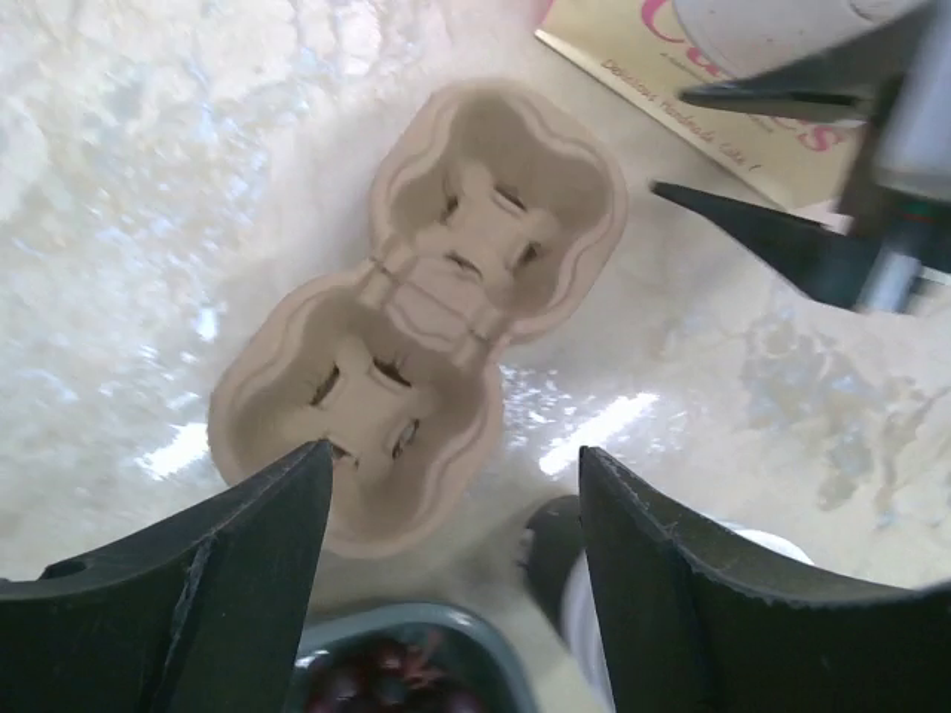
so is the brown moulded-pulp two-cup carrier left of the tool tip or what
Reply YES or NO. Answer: NO
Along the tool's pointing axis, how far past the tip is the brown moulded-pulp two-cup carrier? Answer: approximately 174 mm
